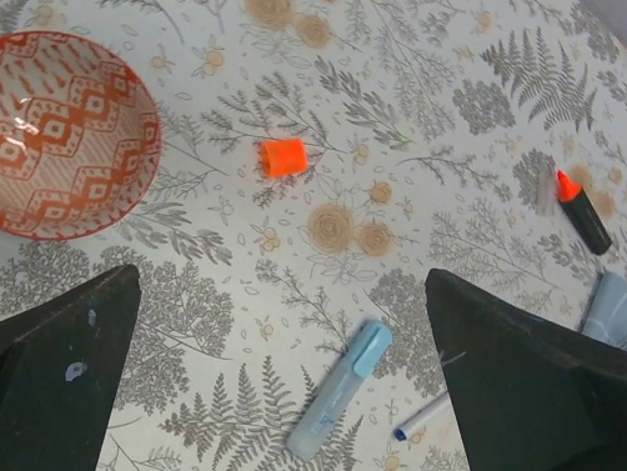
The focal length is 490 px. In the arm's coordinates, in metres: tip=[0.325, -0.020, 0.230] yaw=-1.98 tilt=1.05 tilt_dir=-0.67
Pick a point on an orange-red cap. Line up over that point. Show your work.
Orange-red cap: at (282, 158)
Going straight down, the gripper lands at: (164, 278)
Gap right in the picture ≈ 0.081 m
Gap up in the picture ≈ 0.089 m
Picture right, in the arm's axes = (cos(yaw), sin(yaw)) = (cos(-1.98), sin(-1.98)) = (-0.398, -0.917)
Picture up, in the arm's axes = (-sin(yaw), cos(yaw)) = (0.917, -0.398)
Move = gap right × picture right + gap up × picture up = 0.081 × (-0.398, -0.917) + 0.089 × (0.917, -0.398) = (0.049, -0.110) m
New position = tip + move = (0.325, -0.020) + (0.049, -0.110) = (0.374, -0.130) m
Distance to move = √(0.049² + (-0.110)²) = 0.120 m
Lined up before moving (within 0.02 m)? 0.120 ≥ 0.02, so no
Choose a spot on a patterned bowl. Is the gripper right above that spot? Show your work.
Patterned bowl: at (44, 131)
Going straight down, the gripper lands at: (164, 278)
Gap right in the picture ≈ -0.080 m
Gap up in the picture ≈ 0.092 m
Picture right, in the arm's axes = (cos(yaw), sin(yaw)) = (cos(-1.98), sin(-1.98)) = (-0.398, -0.917)
Picture up, in the arm's axes = (-sin(yaw), cos(yaw)) = (0.917, -0.398)
Move = gap right × picture right + gap up × picture up = -0.080 × (-0.398, -0.917) + 0.092 × (0.917, -0.398) = (0.116, 0.037) m
New position = tip + move = (0.325, -0.020) + (0.116, 0.037) = (0.441, 0.017) m
Distance to move = √(0.116² + 0.037²) = 0.122 m
Lined up (within 0.02 m)? 0.122 ≥ 0.02, so no
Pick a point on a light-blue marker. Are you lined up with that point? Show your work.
Light-blue marker: at (335, 389)
Going straight down, the gripper lands at: (164, 278)
Gap right in the picture ≈ 0.127 m
Gap up in the picture ≈ -0.083 m
Picture right, in the arm's axes = (cos(yaw), sin(yaw)) = (cos(-1.98), sin(-1.98)) = (-0.398, -0.917)
Picture up, in the arm's axes = (-sin(yaw), cos(yaw)) = (0.917, -0.398)
Move = gap right × picture right + gap up × picture up = 0.127 × (-0.398, -0.917) + (-0.083) × (0.917, -0.398) = (-0.127, -0.083) m
New position = tip + move = (0.325, -0.020) + (-0.127, -0.083) = (0.198, -0.103) m
Distance to move = √((-0.127)² + (-0.083)²) = 0.152 m
Lined up (within 0.02 m)? 0.152 ≥ 0.02, so no
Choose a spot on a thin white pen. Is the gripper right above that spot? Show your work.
Thin white pen: at (422, 417)
Going straight down, the gripper lands at: (164, 278)
Gap right in the picture ≈ 0.214 m
Gap up in the picture ≈ -0.116 m
Picture right, in the arm's axes = (cos(yaw), sin(yaw)) = (cos(-1.98), sin(-1.98)) = (-0.398, -0.917)
Picture up, in the arm's axes = (-sin(yaw), cos(yaw)) = (0.917, -0.398)
Move = gap right × picture right + gap up × picture up = 0.214 × (-0.398, -0.917) + (-0.116) × (0.917, -0.398) = (-0.192, -0.150) m
New position = tip + move = (0.325, -0.020) + (-0.192, -0.150) = (0.133, -0.170) m
Distance to move = √((-0.192)² + (-0.150)²) = 0.244 m
Lined up (within 0.02 m)? 0.244 ≥ 0.02, so no
